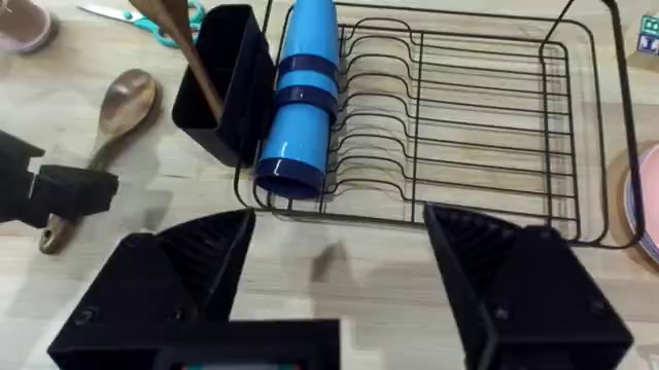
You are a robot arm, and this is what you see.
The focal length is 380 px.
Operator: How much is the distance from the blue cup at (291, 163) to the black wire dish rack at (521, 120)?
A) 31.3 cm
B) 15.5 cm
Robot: A
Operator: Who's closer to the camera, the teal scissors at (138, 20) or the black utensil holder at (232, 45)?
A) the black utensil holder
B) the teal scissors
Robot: A
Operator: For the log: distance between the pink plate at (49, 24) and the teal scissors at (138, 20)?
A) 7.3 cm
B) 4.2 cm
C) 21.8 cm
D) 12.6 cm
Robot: D
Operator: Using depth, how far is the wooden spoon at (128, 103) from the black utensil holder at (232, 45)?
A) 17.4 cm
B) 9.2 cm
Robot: A
